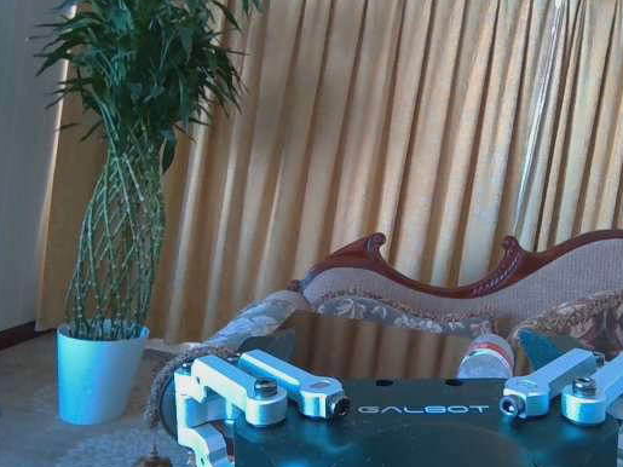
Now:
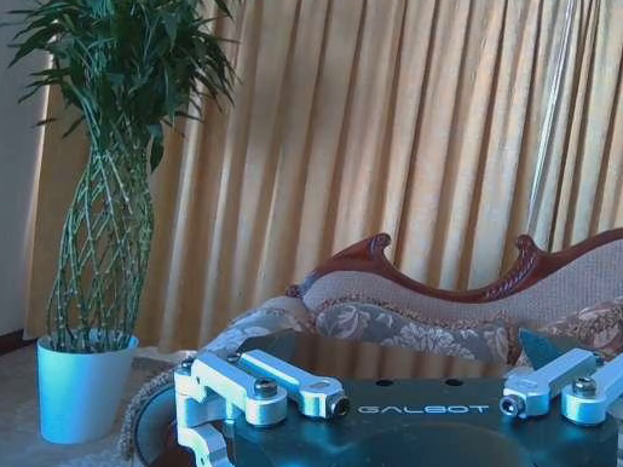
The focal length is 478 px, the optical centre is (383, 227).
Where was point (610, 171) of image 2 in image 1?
[592, 177]
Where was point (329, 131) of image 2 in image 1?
[329, 136]
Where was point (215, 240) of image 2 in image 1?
[220, 238]
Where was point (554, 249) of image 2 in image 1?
[539, 249]
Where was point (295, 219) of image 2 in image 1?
[296, 219]
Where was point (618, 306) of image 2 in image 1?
[593, 302]
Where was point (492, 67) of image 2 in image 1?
[483, 78]
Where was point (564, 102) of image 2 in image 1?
[549, 112]
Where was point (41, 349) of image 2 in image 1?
[61, 336]
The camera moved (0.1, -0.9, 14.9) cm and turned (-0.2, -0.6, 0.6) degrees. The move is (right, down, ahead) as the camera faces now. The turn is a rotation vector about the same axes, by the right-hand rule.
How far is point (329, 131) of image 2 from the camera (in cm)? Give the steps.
In image 1: (329, 136)
Lens distortion: small
Without the rotation = (329, 136) rotated by (0.2, 0.6, -0.6) degrees = (333, 135)
Shift in x = 333 - 329 = 4 px, too small to triangulate
Depth ~ 242.5 cm
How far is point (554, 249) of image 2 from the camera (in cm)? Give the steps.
In image 1: (539, 249)
Lens distortion: small
Without the rotation = (539, 249) rotated by (0.2, 0.6, -0.6) degrees = (545, 246)
Shift in x = 545 - 554 = -9 px, too small to triangulate
Depth ~ 240.8 cm
